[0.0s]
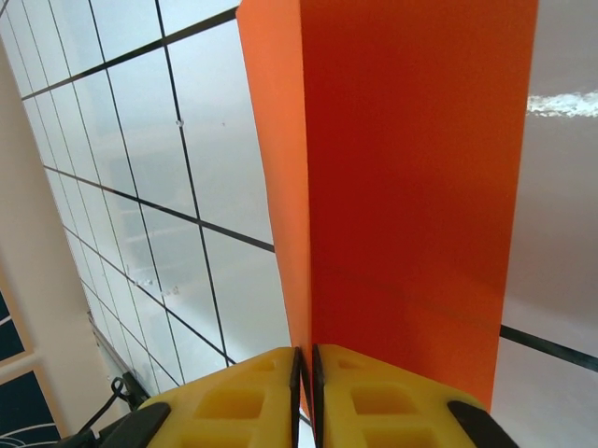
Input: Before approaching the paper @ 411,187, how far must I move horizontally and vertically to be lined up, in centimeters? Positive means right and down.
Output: (3.0, -3.5)
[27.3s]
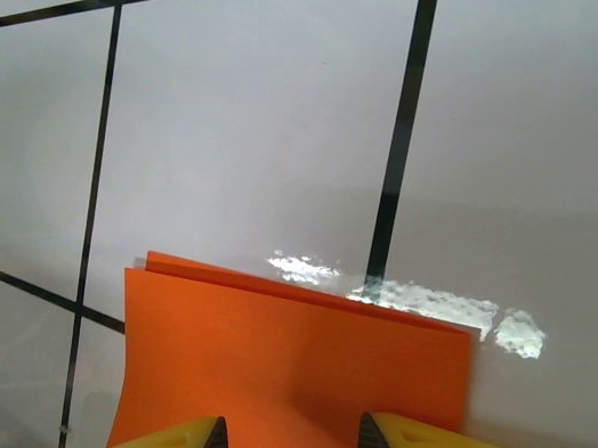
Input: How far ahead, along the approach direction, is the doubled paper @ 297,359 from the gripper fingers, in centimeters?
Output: 1.5
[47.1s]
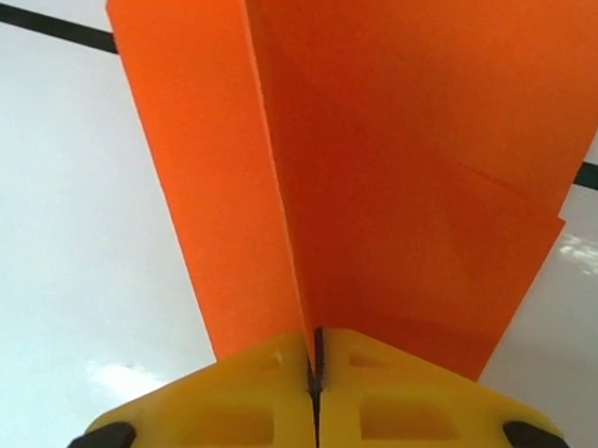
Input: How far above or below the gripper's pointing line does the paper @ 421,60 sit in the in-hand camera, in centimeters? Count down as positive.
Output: -4.3
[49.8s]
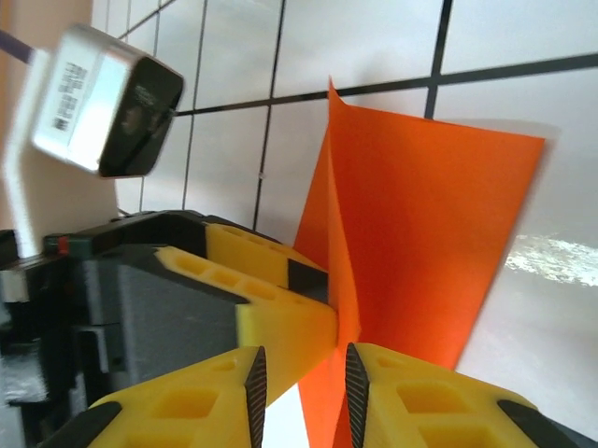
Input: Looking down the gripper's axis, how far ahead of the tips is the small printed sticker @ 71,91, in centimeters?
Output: 5.1
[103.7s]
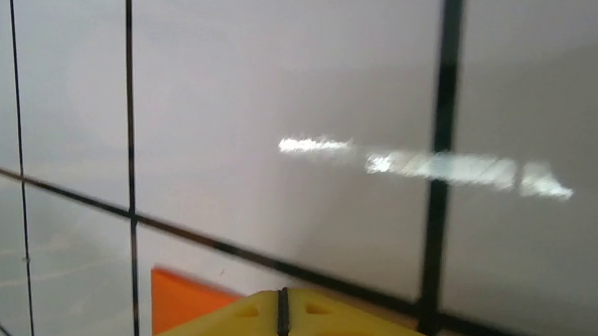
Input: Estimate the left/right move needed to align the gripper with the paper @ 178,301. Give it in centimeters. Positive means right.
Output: -3.2
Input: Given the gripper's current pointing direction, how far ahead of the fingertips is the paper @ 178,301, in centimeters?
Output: 2.3
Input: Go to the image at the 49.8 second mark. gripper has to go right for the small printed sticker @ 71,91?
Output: nope
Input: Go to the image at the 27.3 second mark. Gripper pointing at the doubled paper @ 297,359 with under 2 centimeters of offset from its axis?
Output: yep
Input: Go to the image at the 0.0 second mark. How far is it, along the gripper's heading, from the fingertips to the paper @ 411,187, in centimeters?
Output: 3.3
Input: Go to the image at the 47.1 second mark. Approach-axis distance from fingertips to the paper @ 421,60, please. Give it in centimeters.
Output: 2.7
